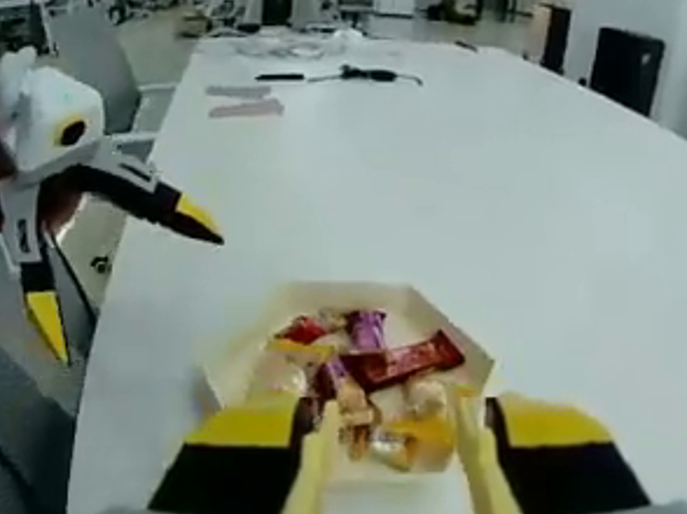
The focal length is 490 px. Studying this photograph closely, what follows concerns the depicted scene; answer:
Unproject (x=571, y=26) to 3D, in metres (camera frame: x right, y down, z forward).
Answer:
(1.612, -1.619, 2.957)

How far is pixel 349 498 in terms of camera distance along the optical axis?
0.973 feet

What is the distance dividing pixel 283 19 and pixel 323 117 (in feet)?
15.531

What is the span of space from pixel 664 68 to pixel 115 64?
2.809m

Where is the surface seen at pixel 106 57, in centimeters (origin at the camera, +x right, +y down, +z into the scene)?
(-82.7, -64.0, 143.7)

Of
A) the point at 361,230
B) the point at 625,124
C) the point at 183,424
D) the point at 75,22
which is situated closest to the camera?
the point at 183,424

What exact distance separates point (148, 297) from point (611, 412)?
0.425 m

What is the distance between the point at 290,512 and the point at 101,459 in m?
0.300

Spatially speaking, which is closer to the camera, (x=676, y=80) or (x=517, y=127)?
(x=517, y=127)

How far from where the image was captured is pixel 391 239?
56.4 centimetres

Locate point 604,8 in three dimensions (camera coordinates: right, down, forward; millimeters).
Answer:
(1708, -1616, 2613)

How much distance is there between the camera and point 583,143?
2.936ft

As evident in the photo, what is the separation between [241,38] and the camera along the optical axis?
152.8 cm

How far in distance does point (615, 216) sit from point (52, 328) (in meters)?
0.690

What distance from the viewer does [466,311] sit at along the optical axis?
46.2cm

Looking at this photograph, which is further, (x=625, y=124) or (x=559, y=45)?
(x=559, y=45)

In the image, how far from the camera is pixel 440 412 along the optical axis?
1.047ft

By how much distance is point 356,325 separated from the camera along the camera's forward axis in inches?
15.72

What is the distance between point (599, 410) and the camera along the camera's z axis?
0.355m

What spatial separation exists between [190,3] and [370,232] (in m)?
6.723

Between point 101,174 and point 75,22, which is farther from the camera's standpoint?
point 75,22

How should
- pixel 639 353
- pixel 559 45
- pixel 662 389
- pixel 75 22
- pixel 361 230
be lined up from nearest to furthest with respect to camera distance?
pixel 662 389
pixel 639 353
pixel 361 230
pixel 75 22
pixel 559 45

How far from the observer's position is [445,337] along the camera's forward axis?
1.315ft
